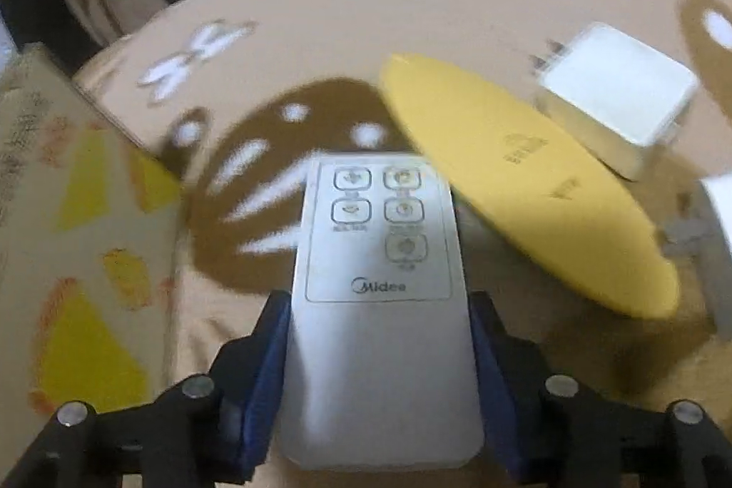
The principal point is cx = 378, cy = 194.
xyz of the white square adapter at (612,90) relative to the camera, in cm, axes x right, y down, z forward. (8.4, -3.6, 14.1)
Assuming the axes x right, y down, z forward, what is the location of the remote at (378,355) in cm relative to the camera? (0.0, 4.1, 10.5)
